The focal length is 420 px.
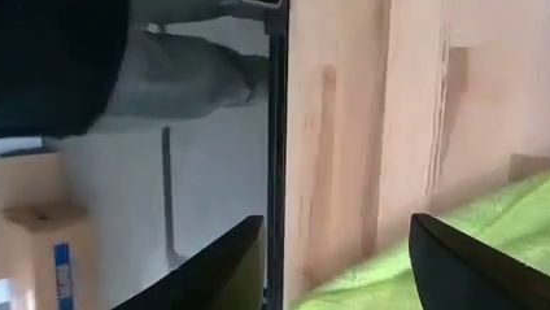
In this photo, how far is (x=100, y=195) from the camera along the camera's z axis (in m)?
2.000

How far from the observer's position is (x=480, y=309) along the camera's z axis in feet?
0.227

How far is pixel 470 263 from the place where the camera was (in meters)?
0.074

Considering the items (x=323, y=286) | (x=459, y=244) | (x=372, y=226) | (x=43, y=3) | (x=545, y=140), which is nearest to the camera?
(x=459, y=244)

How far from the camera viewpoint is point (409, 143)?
0.289 meters

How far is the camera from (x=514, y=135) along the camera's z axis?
0.241 metres

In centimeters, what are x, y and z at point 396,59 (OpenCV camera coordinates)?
(8.5, -6.6, 28.8)

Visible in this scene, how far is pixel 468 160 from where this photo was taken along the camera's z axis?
0.261 metres

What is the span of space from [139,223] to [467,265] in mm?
1838

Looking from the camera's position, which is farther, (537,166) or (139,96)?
(139,96)

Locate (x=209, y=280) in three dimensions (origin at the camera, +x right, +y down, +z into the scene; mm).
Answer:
(-11, 21, 70)

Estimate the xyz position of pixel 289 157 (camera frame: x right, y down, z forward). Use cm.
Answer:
(1.4, 0.2, 36.7)

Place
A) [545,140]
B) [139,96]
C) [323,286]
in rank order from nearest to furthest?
[545,140], [323,286], [139,96]

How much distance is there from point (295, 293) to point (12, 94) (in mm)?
422

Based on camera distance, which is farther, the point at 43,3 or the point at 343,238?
the point at 43,3

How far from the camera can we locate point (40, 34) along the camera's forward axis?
52.5 cm

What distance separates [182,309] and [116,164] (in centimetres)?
192.3

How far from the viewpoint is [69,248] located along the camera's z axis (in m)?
1.844

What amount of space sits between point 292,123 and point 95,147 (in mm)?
1811

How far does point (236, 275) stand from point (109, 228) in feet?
6.772

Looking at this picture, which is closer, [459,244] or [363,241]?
[459,244]

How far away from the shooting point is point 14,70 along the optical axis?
52.1 cm

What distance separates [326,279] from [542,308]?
307 mm
